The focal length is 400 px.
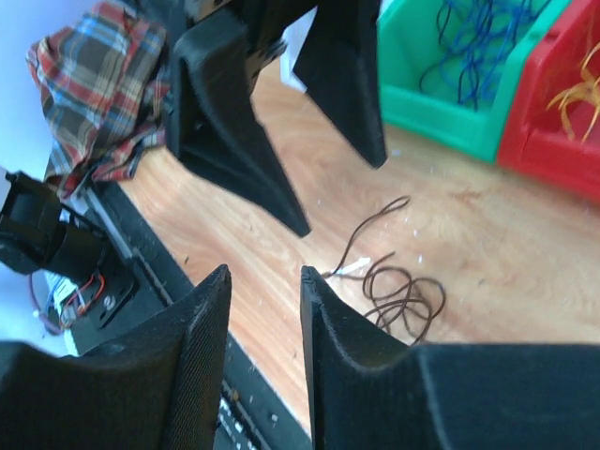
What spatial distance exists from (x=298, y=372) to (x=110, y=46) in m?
0.48

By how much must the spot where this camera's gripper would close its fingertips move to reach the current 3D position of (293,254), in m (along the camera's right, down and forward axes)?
(0.007, 0.007, 0.207)

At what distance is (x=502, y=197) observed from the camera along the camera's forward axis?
284 millimetres

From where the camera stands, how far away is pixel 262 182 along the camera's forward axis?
0.635 ft

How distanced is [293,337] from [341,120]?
0.17 metres

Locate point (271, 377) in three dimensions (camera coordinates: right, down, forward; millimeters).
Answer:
(-23, 119, 314)

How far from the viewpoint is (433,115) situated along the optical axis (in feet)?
0.96

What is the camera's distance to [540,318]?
0.24 metres

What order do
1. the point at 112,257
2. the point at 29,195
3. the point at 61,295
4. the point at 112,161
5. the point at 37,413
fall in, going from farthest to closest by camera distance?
the point at 112,161
the point at 61,295
the point at 112,257
the point at 29,195
the point at 37,413

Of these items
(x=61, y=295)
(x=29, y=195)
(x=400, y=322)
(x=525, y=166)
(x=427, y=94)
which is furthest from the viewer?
(x=61, y=295)

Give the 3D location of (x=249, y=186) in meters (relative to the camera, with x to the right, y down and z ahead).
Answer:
(-0.026, -0.020, 0.207)

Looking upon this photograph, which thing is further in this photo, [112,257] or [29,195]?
[112,257]

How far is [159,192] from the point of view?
50.6cm

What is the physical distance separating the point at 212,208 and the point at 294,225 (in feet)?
0.81

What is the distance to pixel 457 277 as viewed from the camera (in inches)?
10.87

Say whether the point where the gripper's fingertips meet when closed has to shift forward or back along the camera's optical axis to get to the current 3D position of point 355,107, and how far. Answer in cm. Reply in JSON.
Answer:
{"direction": "forward", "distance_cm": 6.9}

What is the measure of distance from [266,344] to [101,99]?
0.41 meters

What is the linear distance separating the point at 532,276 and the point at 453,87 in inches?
6.75

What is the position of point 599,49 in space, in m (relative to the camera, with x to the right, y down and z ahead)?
(0.192, -0.113, 0.264)

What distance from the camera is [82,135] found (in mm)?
566

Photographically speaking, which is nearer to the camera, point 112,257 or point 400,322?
point 400,322

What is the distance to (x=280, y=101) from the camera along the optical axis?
458 mm

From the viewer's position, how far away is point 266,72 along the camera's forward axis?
49.9 centimetres

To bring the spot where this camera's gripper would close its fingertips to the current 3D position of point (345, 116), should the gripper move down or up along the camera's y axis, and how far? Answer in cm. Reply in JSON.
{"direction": "up", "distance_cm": 8.0}

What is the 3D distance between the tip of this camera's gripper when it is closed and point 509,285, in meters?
0.18

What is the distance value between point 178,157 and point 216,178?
0.02m
